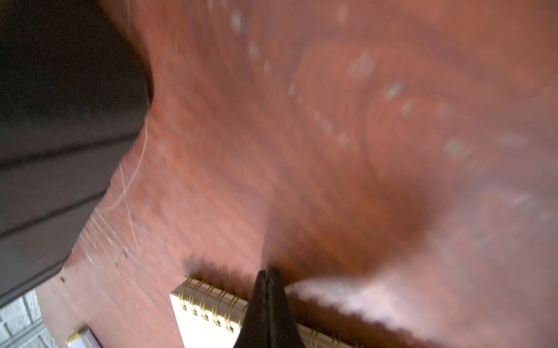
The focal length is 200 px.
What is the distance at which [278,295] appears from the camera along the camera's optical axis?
79mm

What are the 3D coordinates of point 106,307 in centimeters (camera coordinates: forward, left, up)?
(24.3, 20.3, -15.9)

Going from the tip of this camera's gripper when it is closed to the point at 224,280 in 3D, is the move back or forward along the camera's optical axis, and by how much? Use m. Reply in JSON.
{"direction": "forward", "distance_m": 0.020}

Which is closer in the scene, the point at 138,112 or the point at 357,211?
the point at 357,211

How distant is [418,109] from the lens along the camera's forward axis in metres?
0.052

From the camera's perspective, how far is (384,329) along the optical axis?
0.077m

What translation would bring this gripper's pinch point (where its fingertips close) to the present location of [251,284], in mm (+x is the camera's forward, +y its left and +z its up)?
(10, 11, -6)

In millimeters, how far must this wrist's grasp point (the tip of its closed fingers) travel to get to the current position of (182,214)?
61

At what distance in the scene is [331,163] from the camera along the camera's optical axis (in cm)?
6.7

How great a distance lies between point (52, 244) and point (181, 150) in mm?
164

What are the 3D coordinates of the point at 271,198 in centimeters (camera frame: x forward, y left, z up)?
(8.2, -0.1, -1.1)

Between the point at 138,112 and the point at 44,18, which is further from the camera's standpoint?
the point at 138,112

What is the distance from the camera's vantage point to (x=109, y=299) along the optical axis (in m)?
0.227

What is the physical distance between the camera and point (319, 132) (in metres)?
0.065

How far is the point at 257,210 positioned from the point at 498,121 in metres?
0.078

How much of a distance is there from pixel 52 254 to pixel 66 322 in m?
0.392

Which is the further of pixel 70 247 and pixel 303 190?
pixel 70 247

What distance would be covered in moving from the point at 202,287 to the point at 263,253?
56 mm

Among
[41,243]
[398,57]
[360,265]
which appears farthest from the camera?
[41,243]

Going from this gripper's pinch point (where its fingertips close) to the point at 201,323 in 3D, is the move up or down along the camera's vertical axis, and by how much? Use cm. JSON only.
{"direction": "down", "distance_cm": 3.4}

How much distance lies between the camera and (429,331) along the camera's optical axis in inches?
2.72

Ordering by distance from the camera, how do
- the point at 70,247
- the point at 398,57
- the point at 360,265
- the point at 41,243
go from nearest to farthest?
the point at 398,57 < the point at 360,265 < the point at 41,243 < the point at 70,247

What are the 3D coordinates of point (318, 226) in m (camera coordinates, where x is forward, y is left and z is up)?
(0.076, -0.019, -0.020)

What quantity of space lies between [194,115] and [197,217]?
5.2cm

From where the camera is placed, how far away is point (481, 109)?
0.047 metres

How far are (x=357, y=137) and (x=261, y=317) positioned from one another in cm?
6.5

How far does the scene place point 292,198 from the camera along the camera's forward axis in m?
0.078
